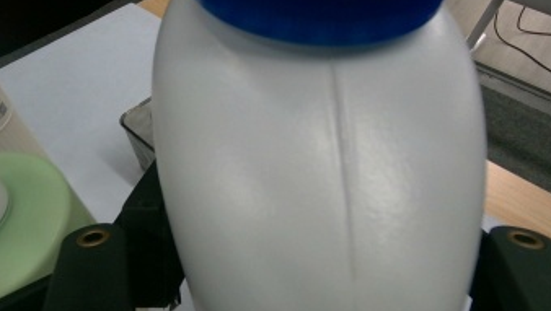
> which is deeper the spot at pixel (292, 282) or the spot at pixel (519, 57)
The spot at pixel (519, 57).
> How far is the spot at pixel (408, 106) from where the picture was taken?
7.0cm.
> What's the depth to the spot at pixel (498, 119)?
137.7cm.
> i need the depth for the spot at pixel (535, 202)
42.4cm.
> What distance separates the spot at pixel (511, 245) from the camera?
7.1cm.
